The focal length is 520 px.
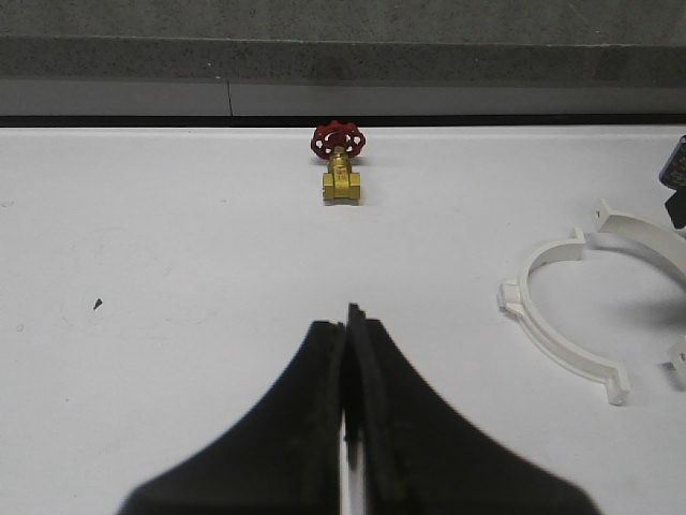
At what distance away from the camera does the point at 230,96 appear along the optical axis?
53.9 centimetres

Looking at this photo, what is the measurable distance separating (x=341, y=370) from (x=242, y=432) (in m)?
0.035

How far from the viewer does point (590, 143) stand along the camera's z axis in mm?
562

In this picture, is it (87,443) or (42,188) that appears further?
(42,188)

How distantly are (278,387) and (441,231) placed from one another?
0.384 m

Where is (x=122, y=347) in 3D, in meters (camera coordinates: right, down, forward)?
(-0.152, 0.078, 0.364)

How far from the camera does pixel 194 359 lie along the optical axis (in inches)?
14.13

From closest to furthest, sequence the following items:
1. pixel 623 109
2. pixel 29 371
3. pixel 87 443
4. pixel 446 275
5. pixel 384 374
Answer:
pixel 384 374, pixel 87 443, pixel 29 371, pixel 446 275, pixel 623 109

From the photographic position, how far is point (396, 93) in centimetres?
55.3

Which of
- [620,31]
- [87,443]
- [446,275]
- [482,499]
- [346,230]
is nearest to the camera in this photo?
[482,499]

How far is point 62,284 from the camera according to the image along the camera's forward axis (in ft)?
1.311

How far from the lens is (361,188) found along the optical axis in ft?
1.631

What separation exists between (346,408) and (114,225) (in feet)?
1.280

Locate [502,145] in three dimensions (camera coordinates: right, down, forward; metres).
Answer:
(0.166, -0.093, 0.555)

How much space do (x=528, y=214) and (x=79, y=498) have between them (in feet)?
1.318

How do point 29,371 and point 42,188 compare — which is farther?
point 42,188

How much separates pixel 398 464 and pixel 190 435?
0.292m

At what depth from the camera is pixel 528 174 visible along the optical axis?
0.521 metres

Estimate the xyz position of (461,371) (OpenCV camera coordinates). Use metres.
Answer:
(0.081, 0.094, 0.361)

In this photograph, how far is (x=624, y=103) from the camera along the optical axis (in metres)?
0.582

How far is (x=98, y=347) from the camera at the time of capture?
0.363 m

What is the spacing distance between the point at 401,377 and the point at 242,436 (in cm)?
3.2

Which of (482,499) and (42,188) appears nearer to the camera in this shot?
(482,499)
